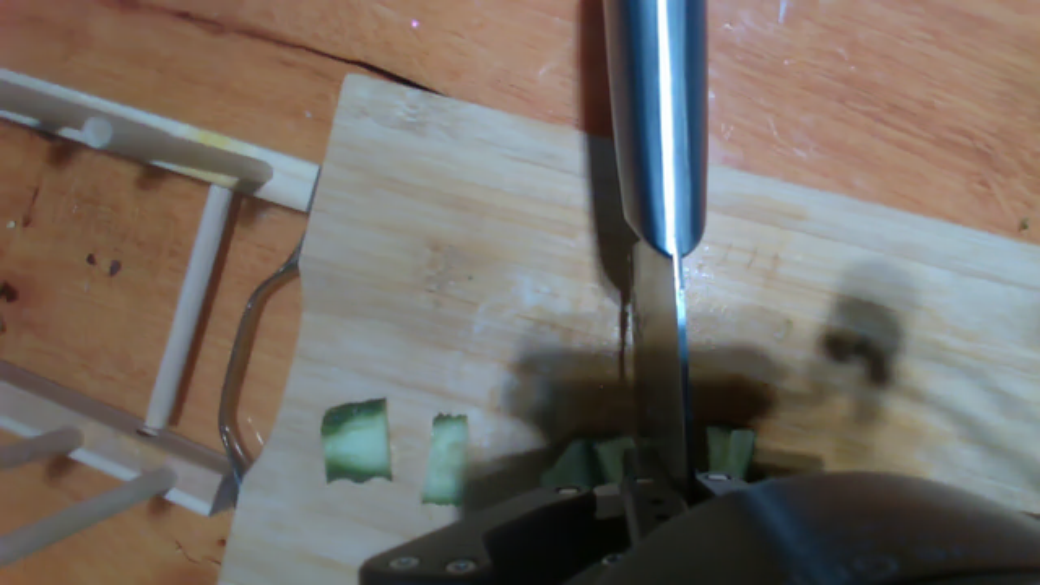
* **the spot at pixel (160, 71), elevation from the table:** 0 millimetres.
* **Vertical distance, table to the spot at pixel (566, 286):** 16 millimetres.
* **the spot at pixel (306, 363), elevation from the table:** 16 millimetres.
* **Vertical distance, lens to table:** 292 millimetres.
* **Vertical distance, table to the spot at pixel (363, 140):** 17 millimetres.
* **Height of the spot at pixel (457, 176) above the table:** 17 millimetres.
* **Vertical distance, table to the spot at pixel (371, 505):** 16 millimetres.
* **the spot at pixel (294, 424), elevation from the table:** 16 millimetres.
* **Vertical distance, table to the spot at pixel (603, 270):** 16 millimetres.
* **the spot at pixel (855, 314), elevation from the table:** 16 millimetres.
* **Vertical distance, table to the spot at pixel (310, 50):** 0 millimetres.
